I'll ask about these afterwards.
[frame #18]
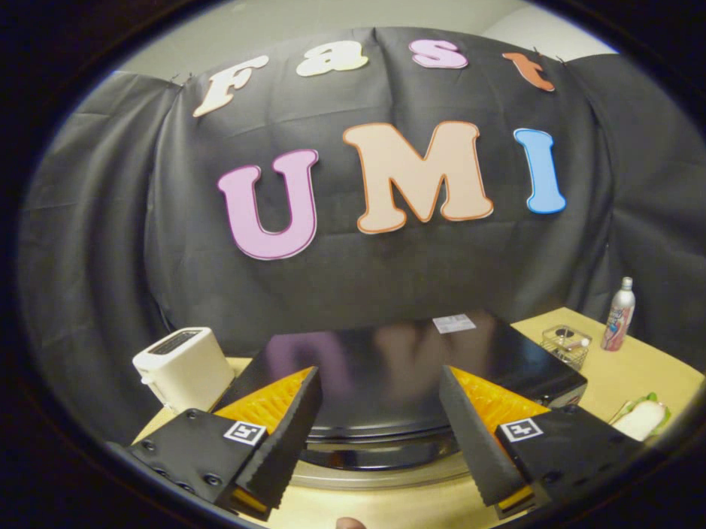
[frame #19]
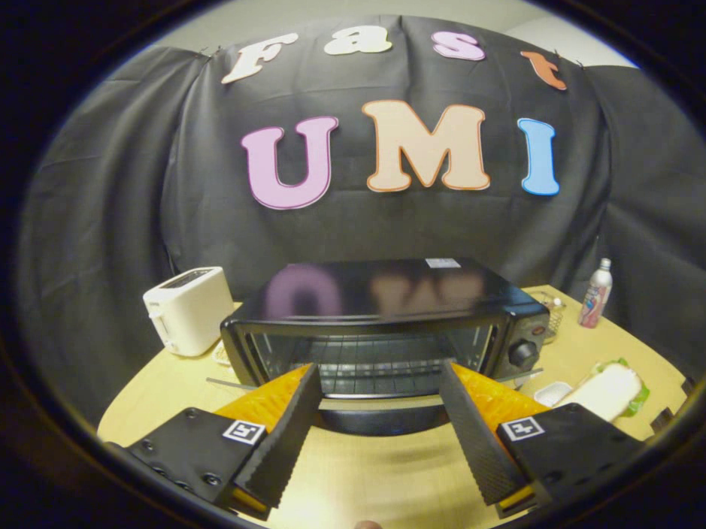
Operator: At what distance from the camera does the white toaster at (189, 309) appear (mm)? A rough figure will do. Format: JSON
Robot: {"answer_mm": 408}
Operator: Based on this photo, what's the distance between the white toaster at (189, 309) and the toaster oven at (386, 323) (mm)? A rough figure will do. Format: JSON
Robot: {"answer_mm": 417}
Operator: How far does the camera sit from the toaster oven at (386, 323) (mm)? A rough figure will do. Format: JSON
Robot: {"answer_mm": 199}
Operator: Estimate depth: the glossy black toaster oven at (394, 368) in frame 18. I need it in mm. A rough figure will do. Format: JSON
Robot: {"answer_mm": 218}
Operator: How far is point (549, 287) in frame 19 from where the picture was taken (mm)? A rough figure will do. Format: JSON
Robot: {"answer_mm": 665}
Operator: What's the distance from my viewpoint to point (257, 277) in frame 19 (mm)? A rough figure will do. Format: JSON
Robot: {"answer_mm": 755}
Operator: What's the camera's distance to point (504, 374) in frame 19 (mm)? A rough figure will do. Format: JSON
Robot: {"answer_mm": 213}
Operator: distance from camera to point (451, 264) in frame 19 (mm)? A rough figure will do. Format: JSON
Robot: {"answer_mm": 346}
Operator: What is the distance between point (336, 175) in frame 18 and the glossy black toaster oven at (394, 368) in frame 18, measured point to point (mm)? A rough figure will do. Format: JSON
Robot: {"answer_mm": 516}
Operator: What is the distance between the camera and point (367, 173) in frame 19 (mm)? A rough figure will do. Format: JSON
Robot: {"answer_mm": 629}
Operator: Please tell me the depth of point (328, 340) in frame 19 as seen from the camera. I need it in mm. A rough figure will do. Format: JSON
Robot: {"answer_mm": 404}
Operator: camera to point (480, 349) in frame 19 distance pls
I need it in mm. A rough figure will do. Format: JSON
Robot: {"answer_mm": 232}
